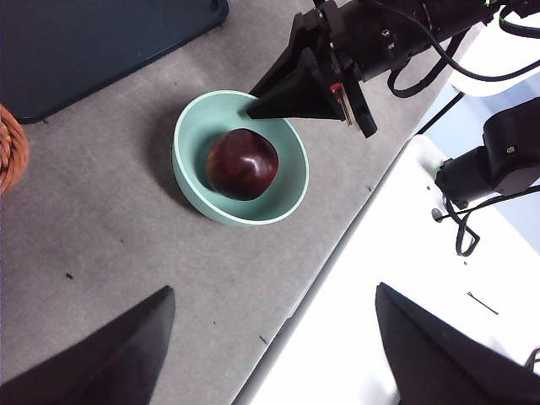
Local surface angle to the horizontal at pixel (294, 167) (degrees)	71°
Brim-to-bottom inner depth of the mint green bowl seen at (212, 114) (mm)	56 millimetres
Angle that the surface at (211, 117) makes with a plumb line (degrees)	18°
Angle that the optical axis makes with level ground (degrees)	55°
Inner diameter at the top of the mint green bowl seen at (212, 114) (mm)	113 millimetres
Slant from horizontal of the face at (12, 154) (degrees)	17°
